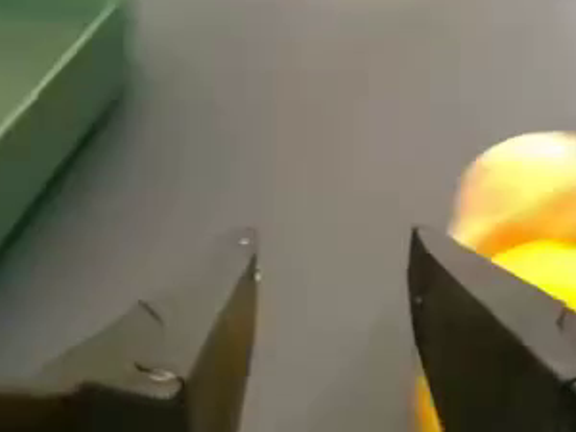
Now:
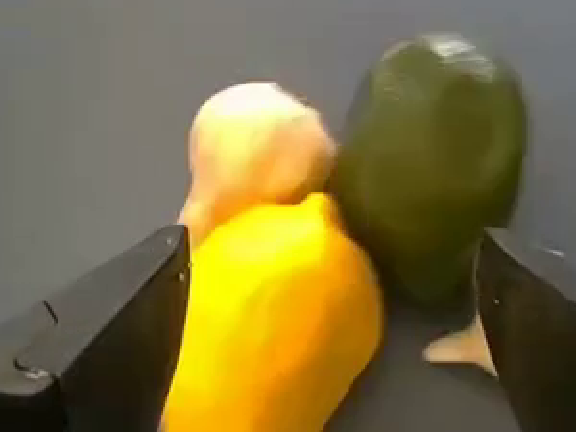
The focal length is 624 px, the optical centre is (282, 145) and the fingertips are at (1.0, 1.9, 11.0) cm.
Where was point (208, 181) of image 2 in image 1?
[493, 209]
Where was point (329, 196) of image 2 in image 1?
out of view
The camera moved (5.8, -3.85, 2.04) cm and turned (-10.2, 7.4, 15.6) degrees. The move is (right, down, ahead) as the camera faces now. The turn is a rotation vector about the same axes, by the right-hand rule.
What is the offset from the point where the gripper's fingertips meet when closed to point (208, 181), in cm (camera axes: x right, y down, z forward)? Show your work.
In image 1: (493, 209)
Lens distortion: small
With the camera's turn undone = (493, 209) rotated by (10.2, -7.4, -15.6) degrees = (402, 52)
Disparity in x = 402 - 208 = 194 px
Pixels from centre = 402 - 282 = 120 px
Depth = (focal length · move right - pixels from centre · move ahead) / disparity = (624 · 5.8 - 120 · 2.04) / 194 = (3619.2 - 244.8) / 194 = 3374.4 / 194 = 17.4 cm
Right of the camera = (x - centre x) · depth / focal length = (208 - 282) · 17.4 / 624 = -2.1 cm
Down from the camera = (y - centre y) · depth / focal length = (181 - 145) · 17.4 / 624 = 1.0 cm
Offset = (right, down, depth) - fingertips = (-2.1, 1.0, 17.4) - (1.0, 1.9, 11.0) = (-3.1, -0.9, 6.4) cm
If I closed now, would that point be between the fingertips? no
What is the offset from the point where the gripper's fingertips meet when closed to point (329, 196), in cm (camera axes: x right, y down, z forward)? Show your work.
In image 1: out of view, so can't triangulate
Depth ≈ 16.2 cm
Right of the camera = (x - centre x) · depth / focal length = (329 - 282) · 16.2 / 624 = 1.2 cm
Down from the camera = (y - centre y) · depth / focal length = (196 - 145) · 16.2 / 624 = 1.3 cm
Offset = (right, down, depth) - fingertips = (1.2, 1.3, 16.2) - (1.0, 1.9, 11.0) = (0.2, -0.6, 5.2) cm
If I closed now, would that point be between the fingertips? no
